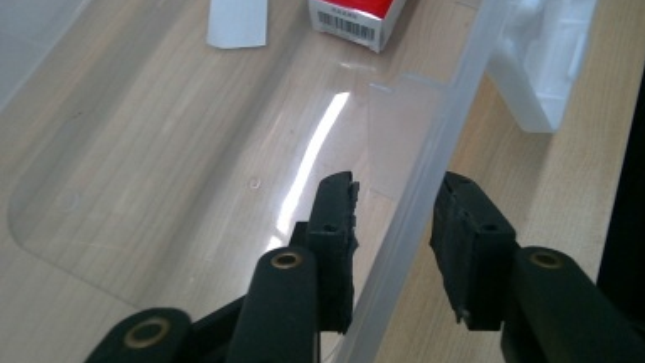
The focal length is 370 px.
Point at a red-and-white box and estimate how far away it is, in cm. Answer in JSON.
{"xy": [355, 5], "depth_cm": 17.5}
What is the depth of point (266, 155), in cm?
18.2
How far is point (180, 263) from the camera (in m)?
0.167
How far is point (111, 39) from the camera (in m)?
0.205
